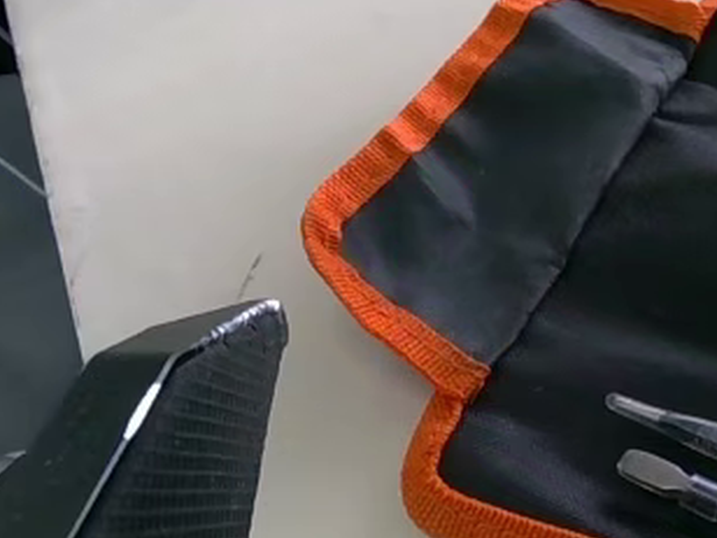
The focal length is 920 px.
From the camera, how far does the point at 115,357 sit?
3.23 inches

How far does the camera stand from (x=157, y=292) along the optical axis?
0.251 metres

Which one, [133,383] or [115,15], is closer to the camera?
[133,383]

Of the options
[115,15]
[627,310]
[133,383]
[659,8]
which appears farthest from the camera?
[115,15]

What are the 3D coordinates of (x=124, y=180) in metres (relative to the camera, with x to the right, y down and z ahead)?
(-0.070, -0.027, 0.290)

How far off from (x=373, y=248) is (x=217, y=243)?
5.8 cm

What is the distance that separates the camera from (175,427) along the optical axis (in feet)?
0.254

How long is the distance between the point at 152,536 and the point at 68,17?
1.095 feet

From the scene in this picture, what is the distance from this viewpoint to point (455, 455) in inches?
7.35

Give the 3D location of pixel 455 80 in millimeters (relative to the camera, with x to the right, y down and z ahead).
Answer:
(27, -52, 249)

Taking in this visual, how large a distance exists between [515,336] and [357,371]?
39 millimetres

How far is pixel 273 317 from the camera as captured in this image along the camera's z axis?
10.6 centimetres

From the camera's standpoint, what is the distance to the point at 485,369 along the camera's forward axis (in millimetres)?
195

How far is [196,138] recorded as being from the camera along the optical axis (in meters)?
0.297

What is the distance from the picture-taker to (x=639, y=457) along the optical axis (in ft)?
0.554

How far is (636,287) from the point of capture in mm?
197

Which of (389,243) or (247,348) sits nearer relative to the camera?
(247,348)

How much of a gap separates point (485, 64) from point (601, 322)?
91mm

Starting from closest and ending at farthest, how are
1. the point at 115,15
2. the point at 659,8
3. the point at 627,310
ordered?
the point at 627,310 < the point at 659,8 < the point at 115,15

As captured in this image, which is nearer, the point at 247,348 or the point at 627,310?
the point at 247,348

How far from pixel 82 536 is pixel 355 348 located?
0.157 metres

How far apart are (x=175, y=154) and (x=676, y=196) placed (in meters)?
0.157

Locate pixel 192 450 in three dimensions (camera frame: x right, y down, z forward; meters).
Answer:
(-0.014, 0.015, 0.080)
